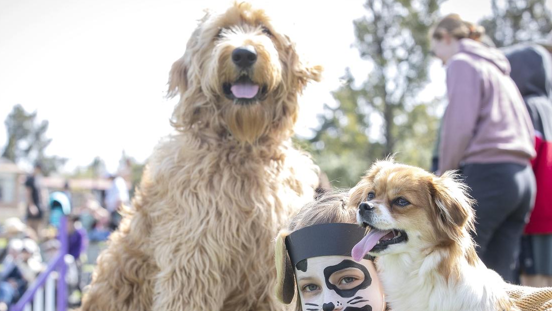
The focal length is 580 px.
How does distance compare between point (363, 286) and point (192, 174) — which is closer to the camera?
point (363, 286)

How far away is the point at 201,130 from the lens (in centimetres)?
326

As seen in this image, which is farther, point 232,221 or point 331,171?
point 331,171

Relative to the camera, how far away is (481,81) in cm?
437

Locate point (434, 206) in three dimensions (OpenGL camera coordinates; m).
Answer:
(0.53, -0.17, -1.96)

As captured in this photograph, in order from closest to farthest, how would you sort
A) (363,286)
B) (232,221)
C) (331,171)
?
1. (363,286)
2. (232,221)
3. (331,171)

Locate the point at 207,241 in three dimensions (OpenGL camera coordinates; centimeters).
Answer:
(-36, -45, -306)

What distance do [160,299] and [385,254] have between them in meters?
1.48

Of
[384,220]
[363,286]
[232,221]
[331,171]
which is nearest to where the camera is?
[384,220]

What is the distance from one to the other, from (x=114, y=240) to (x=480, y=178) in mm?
2595

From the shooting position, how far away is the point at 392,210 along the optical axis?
1.95m

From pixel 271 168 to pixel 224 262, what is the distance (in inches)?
22.9

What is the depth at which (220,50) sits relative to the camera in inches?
120

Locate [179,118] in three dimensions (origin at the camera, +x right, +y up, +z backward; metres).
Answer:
(-0.55, 0.21, -3.29)

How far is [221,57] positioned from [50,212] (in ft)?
35.8

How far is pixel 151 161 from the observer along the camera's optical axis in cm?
344

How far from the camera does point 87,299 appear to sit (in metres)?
3.35

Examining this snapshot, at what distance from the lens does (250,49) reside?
9.96 feet

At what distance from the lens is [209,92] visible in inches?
124

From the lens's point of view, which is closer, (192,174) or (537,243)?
(192,174)

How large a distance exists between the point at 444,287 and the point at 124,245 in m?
1.96

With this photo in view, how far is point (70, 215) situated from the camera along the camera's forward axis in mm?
10079

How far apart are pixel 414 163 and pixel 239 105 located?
56.6 ft
